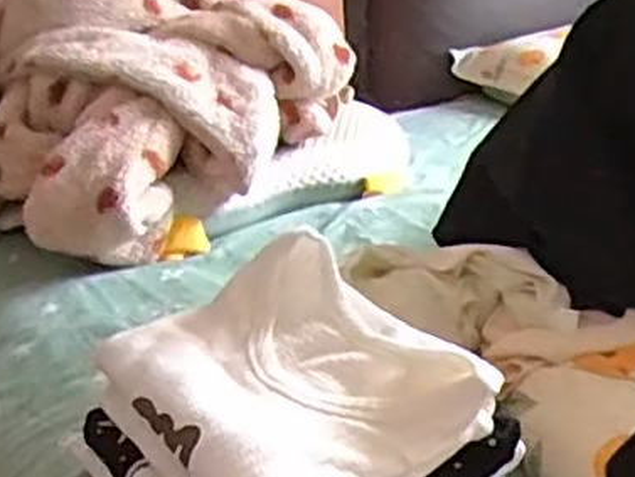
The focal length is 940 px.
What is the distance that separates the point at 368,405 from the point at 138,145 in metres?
0.64

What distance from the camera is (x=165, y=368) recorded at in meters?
0.51

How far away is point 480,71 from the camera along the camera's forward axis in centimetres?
174.4

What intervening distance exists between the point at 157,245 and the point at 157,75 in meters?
0.20

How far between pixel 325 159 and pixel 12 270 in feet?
1.42

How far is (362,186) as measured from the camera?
1.28 metres

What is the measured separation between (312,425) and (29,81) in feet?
2.62

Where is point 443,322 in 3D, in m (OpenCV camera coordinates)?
(0.106, 0.071, 0.789)

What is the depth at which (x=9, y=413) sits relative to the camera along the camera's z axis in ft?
2.78

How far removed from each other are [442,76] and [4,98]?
902 millimetres

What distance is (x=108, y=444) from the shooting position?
1.772ft

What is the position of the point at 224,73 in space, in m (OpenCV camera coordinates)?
(-0.115, -0.203, 1.162)

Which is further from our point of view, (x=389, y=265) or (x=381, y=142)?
(x=381, y=142)

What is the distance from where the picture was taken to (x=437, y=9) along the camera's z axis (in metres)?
1.76

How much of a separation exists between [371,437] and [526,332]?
0.31 metres

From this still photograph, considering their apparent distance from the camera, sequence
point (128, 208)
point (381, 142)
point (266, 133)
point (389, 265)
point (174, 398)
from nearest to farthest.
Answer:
point (174, 398), point (389, 265), point (128, 208), point (266, 133), point (381, 142)

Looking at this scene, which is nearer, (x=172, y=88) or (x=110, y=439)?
(x=110, y=439)

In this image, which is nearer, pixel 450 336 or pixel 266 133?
pixel 450 336

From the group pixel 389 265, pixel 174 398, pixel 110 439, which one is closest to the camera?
pixel 174 398

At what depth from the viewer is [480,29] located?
1.80 metres

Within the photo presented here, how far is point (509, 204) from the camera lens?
782 millimetres

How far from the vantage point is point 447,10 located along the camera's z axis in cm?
177.0

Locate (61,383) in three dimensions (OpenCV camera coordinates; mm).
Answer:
(-240, 136, 865)
